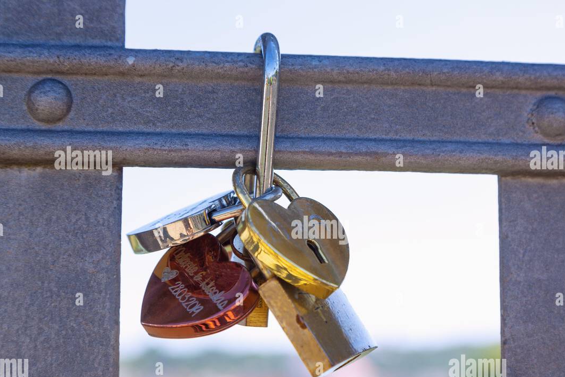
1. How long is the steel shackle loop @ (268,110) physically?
approximately 72 mm
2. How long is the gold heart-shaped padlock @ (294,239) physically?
approximately 65 mm
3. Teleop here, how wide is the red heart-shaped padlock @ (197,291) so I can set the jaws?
approximately 51 mm
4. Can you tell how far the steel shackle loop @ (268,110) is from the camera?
approximately 474 mm
